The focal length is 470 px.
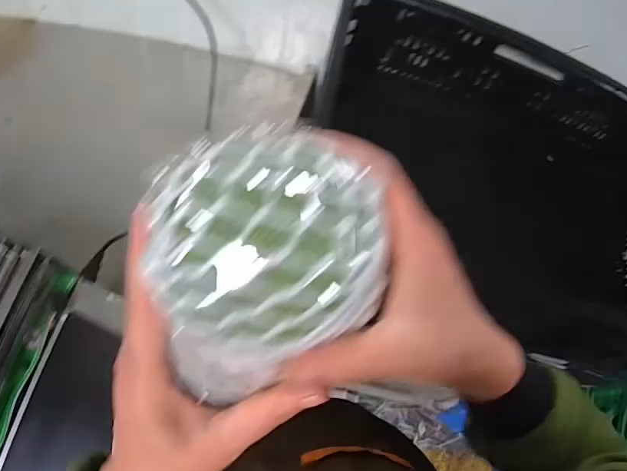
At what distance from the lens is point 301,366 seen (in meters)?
0.195

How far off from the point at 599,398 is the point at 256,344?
1309mm

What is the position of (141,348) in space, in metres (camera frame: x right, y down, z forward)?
(-0.082, 0.054, 0.211)

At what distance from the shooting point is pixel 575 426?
11.15 inches

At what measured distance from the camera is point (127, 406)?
21.7 centimetres

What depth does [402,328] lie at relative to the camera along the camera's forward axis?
22.1cm

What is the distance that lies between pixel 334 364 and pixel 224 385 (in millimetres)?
58

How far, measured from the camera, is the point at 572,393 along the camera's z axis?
292mm

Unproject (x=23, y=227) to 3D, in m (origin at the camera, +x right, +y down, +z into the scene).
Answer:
(-0.547, -0.026, 0.774)

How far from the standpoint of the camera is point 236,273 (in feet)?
0.578

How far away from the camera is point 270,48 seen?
0.850 meters

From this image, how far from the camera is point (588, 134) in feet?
2.364

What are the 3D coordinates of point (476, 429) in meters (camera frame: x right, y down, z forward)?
(0.127, 0.142, 0.319)

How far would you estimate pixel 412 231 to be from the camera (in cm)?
23.6
